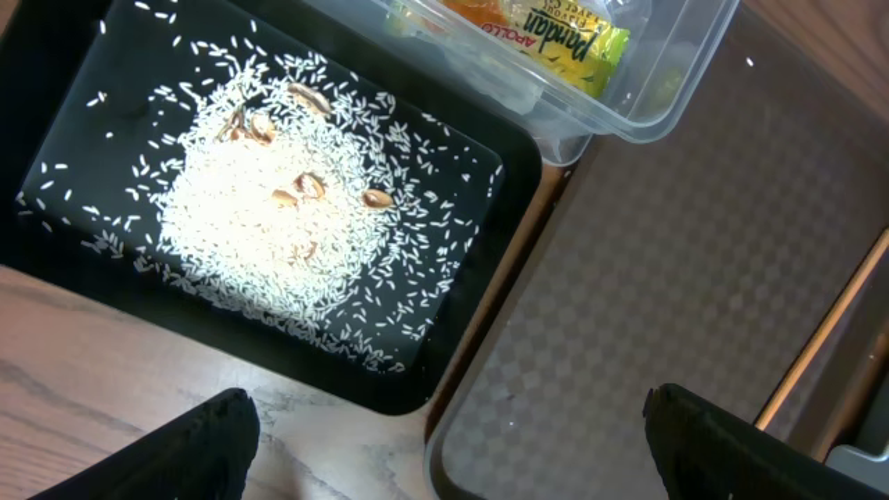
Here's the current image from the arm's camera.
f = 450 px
For a straight-on approach to the black tray near [53, 27], what lateral and vertical repositioning does the gripper need first? Give it in centimetres. Answer in a sentence.
Centering the claw on the black tray near [53, 27] means moving it 20 centimeters left and 7 centimeters up.
How far ahead, along the approach direction, is the black tray near [53, 27] from the gripper fingers? Give it in centimetres. Answer in a sentence.
Along the tool axis, the black tray near [53, 27] sits beyond the tool tip by 19 centimeters.
